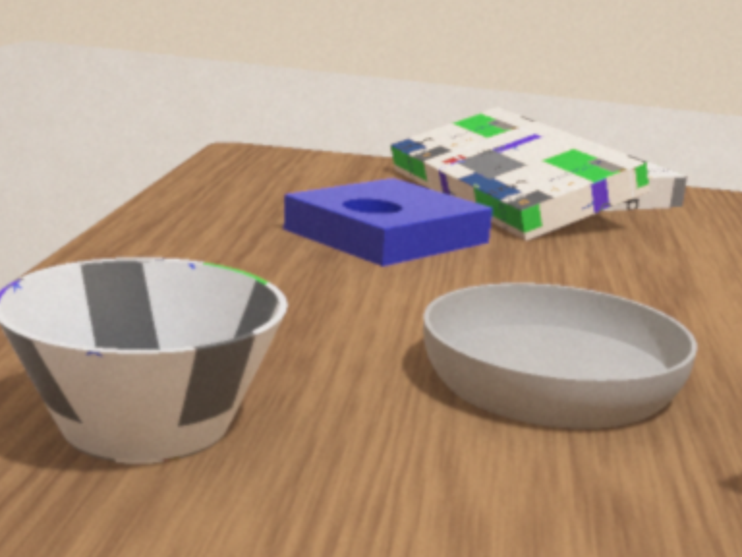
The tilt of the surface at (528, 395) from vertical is 13°.
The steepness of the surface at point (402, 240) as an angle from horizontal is 90°.
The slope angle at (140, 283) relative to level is 68°.
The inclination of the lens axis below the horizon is 18°.
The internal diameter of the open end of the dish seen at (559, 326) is 0.091 meters.
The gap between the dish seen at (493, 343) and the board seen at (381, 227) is 0.087 meters.
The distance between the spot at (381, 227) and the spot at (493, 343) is 0.112 meters.
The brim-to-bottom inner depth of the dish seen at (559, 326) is 0.015 meters.
